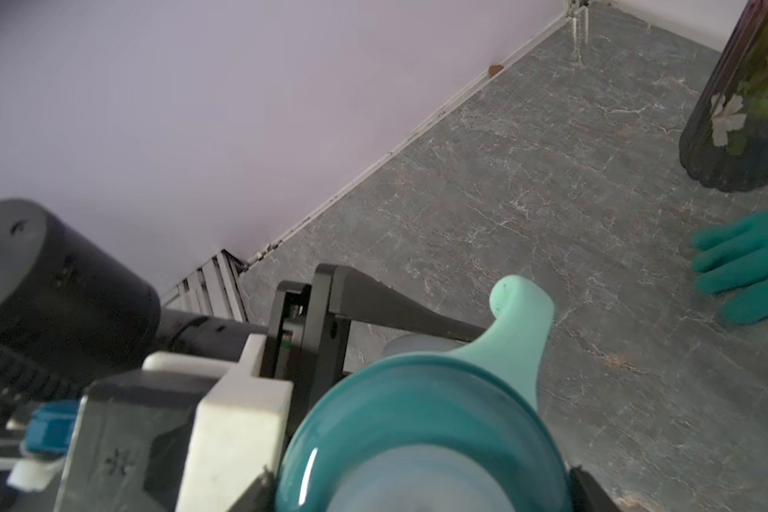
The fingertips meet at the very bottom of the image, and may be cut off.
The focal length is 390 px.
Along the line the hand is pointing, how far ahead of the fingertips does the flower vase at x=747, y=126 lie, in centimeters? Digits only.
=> 31.8
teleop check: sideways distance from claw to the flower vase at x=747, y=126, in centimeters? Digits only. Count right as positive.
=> +29.9
